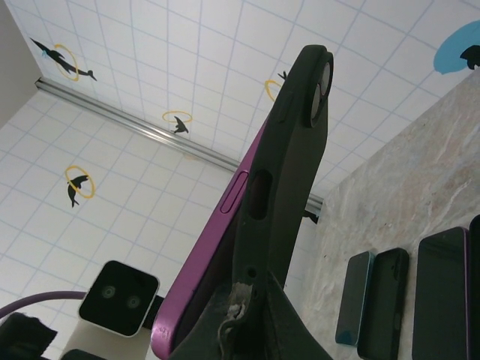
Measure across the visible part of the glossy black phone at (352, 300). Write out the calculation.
Real size ~ 14.4 cm
Endpoints: (344, 343), (362, 253)
Size in the image = sqrt((362 - 344)**2 + (343 - 253)**2) = 92 px
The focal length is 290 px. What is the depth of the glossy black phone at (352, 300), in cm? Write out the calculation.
Distance from the camera = focal length * real size / size in the image = 290 * 14.4 / 92 = 45.4 cm
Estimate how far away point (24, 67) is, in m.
0.817
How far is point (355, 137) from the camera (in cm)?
65.6
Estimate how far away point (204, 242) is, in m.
0.091
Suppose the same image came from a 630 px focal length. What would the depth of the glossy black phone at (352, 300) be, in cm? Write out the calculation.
Distance from the camera = focal length * real size / size in the image = 630 * 14.4 / 92 = 98.6 cm
